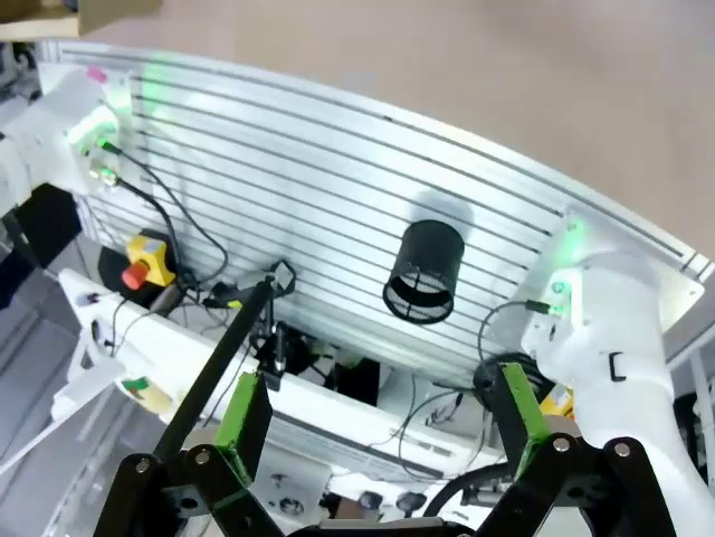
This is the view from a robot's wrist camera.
### Which is the far one, the spot at (130,359) or the spot at (199,467)?
The spot at (130,359)

### Depth estimate for the spot at (283,454), please. Answer in meters.
~0.847 m

### What's the straight distance from the spot at (283,454) over to the spot at (288,436), in meters?
~0.075 m

### If I'm looking through this camera, how far away is the spot at (66,321), in meters?
~3.017 m

### Of the spot at (288,436) and the spot at (629,56), which lies nearer to the camera?
The spot at (629,56)

### Quick one: depth of the spot at (40,333), in meters?
~2.800 m

### distance from the spot at (66,321) to the spot at (130,359), in meters?
~3.037 m

